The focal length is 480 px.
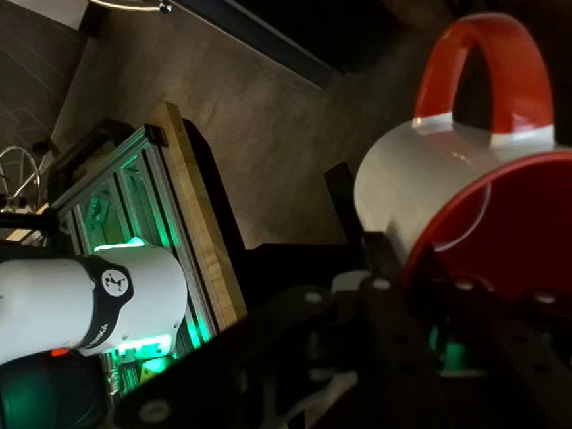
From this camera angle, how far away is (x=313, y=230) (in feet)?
5.419

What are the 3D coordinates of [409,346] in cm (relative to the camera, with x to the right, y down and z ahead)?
(2.5, 2.6, 9.5)

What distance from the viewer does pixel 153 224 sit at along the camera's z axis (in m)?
0.756

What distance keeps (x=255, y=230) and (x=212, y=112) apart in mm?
534

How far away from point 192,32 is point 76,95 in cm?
84.8

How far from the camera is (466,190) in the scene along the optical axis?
14.0 centimetres

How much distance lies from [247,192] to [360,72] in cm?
60.5

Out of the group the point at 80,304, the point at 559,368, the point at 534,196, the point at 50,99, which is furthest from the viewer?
the point at 50,99

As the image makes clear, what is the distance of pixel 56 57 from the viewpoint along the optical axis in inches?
108.54

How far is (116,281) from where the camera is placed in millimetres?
648

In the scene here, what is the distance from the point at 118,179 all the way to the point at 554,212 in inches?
28.64

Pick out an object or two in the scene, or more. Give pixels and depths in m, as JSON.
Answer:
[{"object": "mug", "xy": [546, 233], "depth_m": 0.188}]

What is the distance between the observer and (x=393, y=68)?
1516 mm

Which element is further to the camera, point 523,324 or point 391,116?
point 391,116

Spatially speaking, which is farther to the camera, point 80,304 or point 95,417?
point 95,417

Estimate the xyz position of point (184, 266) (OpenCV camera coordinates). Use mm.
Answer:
(-149, 77, 722)

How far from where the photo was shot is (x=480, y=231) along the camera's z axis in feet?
0.687

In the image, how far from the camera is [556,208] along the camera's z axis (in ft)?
0.591
